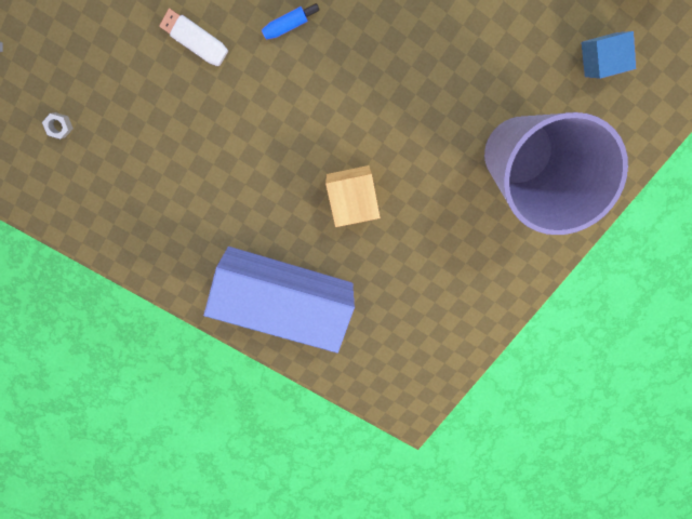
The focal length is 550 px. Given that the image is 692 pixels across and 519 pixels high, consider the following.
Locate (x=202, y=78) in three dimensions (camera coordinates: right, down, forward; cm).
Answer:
(-10.4, -13.2, 39.9)

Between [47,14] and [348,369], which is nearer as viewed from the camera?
[47,14]

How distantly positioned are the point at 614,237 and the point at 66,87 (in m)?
1.109

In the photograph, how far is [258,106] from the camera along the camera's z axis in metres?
0.407

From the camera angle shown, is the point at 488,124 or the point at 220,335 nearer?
the point at 488,124

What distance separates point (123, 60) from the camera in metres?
0.394

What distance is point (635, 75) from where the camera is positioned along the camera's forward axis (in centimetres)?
40.4

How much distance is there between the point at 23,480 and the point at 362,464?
85.3cm

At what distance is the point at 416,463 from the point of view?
138.2cm

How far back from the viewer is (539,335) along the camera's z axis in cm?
126.2

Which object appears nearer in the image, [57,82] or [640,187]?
[57,82]

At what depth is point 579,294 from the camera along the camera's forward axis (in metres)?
1.228

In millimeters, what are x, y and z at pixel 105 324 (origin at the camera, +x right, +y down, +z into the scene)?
(-540, 147, 1234)

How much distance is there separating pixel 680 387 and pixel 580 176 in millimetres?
1194

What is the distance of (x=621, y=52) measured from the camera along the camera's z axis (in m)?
0.375

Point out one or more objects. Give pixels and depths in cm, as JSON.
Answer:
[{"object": "nut", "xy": [51, 128], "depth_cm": 40.5}, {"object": "cup", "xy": [558, 169], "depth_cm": 40.6}, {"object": "plug", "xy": [289, 22], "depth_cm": 37.8}, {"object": "block", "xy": [280, 300], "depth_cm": 40.7}, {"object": "cube", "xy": [351, 196], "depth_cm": 39.8}]

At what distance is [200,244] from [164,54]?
0.144 meters

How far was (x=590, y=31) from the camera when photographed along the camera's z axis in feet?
1.290
